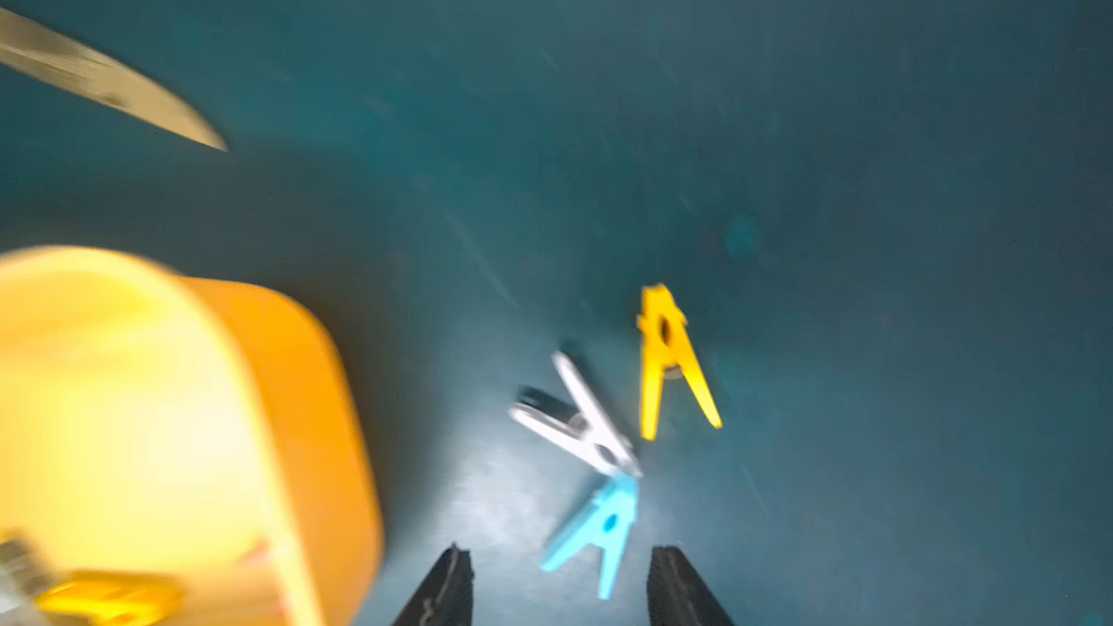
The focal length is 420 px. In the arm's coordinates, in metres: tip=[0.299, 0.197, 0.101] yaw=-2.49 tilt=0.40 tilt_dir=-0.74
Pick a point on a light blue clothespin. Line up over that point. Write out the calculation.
Light blue clothespin: pixel (598, 525)
Spot straight below the gripper: (571, 453)
Error right in the image ≈ 0.011 m
Error up in the image ≈ -0.026 m
Image right, in the arm's axes = (cos(yaw), sin(yaw)) = (cos(-2.49), sin(-2.49)) = (-0.795, -0.606)
Image up, in the arm's axes = (-sin(yaw), cos(yaw)) = (0.606, -0.795)
Move = error right × image right + error up × image up = 0.011 × (-0.795, -0.606) + (-0.026) × (0.606, -0.795) = (-0.025, 0.014) m
Target = tip + move = (0.299, 0.197) + (-0.025, 0.014) = (0.274, 0.211) m
Distance to move = √((-0.025)² + 0.014²) = 0.029 m
Lined up before moving (within 0.02 m)? 0.029 ≥ 0.02, so no
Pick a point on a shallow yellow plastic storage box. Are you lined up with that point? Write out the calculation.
Shallow yellow plastic storage box: pixel (148, 427)
Spot straight below the gripper: (571, 453)
Error right in the image ≈ -0.196 m
Error up in the image ≈ 0.007 m
Image right, in the arm's axes = (cos(yaw), sin(yaw)) = (cos(-2.49), sin(-2.49)) = (-0.795, -0.606)
Image up, in the arm's axes = (-sin(yaw), cos(yaw)) = (0.606, -0.795)
Move = error right × image right + error up × image up = -0.196 × (-0.795, -0.606) + 0.007 × (0.606, -0.795) = (0.160, 0.113) m
Target = tip + move = (0.299, 0.197) + (0.160, 0.113) = (0.459, 0.310) m
Distance to move = √(0.160² + 0.113²) = 0.196 m
Lined up (within 0.02 m)? 0.196 ≥ 0.02, so no
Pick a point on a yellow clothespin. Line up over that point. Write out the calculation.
Yellow clothespin: pixel (660, 322)
Spot straight below the gripper: (571, 453)
Error right in the image ≈ 0.036 m
Error up in the image ≈ 0.053 m
Image right, in the arm's axes = (cos(yaw), sin(yaw)) = (cos(-2.49), sin(-2.49)) = (-0.795, -0.606)
Image up, in the arm's axes = (-sin(yaw), cos(yaw)) = (0.606, -0.795)
Move = error right × image right + error up × image up = 0.036 × (-0.795, -0.606) + 0.053 × (0.606, -0.795) = (0.003, -0.064) m
Target = tip + move = (0.299, 0.197) + (0.003, -0.064) = (0.302, 0.133) m
Distance to move = √(0.003² + (-0.064)²) = 0.064 m
Lined up before moving (within 0.02 m)? 0.064 ≥ 0.02, so no
